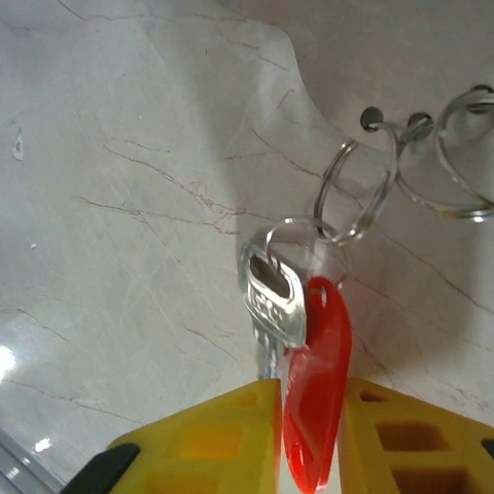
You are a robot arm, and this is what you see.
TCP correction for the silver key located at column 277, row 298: left: 0.7 cm, up: 2.4 cm
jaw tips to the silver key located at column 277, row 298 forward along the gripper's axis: 0.5 cm
